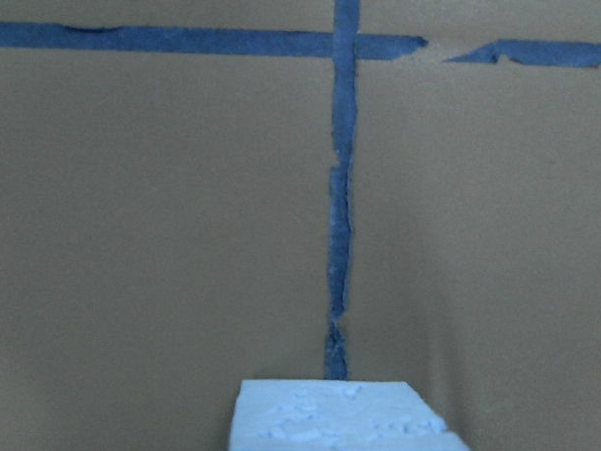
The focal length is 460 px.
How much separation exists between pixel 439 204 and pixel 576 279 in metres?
0.062

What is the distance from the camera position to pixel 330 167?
0.181m

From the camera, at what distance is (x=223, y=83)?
0.181 m

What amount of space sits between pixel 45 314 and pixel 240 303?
7.5 cm

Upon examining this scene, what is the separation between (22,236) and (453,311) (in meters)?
0.171

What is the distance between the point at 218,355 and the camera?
177 millimetres

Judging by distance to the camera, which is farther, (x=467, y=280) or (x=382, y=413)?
(x=467, y=280)

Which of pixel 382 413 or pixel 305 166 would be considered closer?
pixel 382 413

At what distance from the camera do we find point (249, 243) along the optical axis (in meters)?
0.179

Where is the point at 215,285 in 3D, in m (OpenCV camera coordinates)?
(-0.033, 0.023, 0.178)

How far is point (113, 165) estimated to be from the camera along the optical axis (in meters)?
0.179

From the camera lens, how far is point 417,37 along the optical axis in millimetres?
183

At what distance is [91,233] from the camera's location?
0.582 ft

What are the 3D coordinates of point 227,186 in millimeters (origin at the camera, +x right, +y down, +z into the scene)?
(-29, -15, 179)

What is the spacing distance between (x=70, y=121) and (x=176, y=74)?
4.5cm

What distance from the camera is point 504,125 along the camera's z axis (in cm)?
18.3

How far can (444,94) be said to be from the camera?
183 millimetres

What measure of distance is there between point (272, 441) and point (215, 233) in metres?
0.084

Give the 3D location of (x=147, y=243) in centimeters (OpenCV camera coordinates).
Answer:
(-6.0, 0.7, 17.8)

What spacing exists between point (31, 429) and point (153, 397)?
48mm
